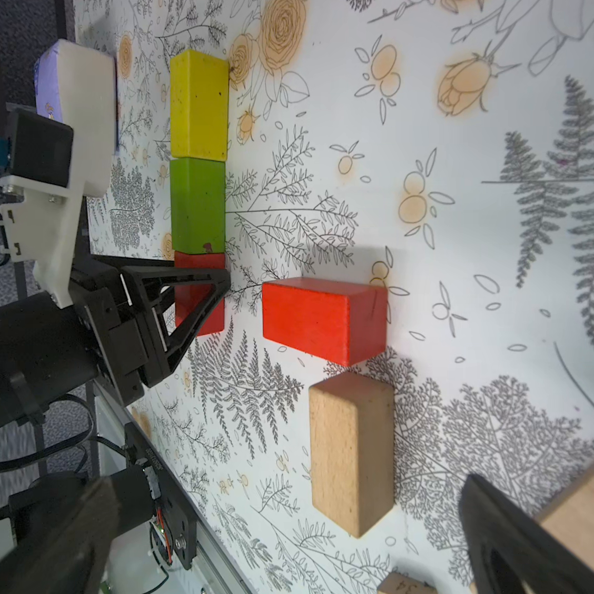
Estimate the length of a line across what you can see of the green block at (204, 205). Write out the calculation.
Real size ≈ 3.8 cm
Edge pixels: (171, 206), (224, 205)
Size in the image = √((224 − 171)² + (206 − 205)²) = 53 px
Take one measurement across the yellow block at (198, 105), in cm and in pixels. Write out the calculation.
Real size ≈ 3.8 cm
Edge pixels: (170, 105), (227, 105)
Size in the image = 227 − 170 = 57 px
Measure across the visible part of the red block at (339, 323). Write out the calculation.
Real size ≈ 6.3 cm
Edge pixels: (262, 313), (385, 329)
Size in the image = √((385 − 262)² + (329 − 313)²) = 124 px
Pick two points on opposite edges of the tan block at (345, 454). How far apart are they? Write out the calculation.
Real size ≈ 3.8 cm
Edge pixels: (311, 454), (393, 454)
Size in the image = 393 − 311 = 82 px
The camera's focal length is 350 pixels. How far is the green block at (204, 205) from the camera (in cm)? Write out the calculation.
Depth = focal length × real size / size in the image = 350 × 3.8 / 53 = 25.1 cm
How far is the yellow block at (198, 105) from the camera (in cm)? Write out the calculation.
Depth = focal length × real size / size in the image = 350 × 3.8 / 57 = 23.3 cm
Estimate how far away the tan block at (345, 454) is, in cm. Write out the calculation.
Depth = focal length × real size / size in the image = 350 × 3.8 / 82 = 16.2 cm
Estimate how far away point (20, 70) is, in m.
0.500
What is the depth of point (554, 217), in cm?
11.5
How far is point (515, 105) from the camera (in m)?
0.120
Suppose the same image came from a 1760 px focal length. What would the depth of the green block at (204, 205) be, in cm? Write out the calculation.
Depth = focal length × real size / size in the image = 1760 × 3.8 / 53 = 126.2 cm
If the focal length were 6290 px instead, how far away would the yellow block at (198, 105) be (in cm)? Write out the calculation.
Depth = focal length × real size / size in the image = 6290 × 3.8 / 57 = 419.3 cm
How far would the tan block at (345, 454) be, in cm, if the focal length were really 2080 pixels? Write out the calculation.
Depth = focal length × real size / size in the image = 2080 × 3.8 / 82 = 96.4 cm
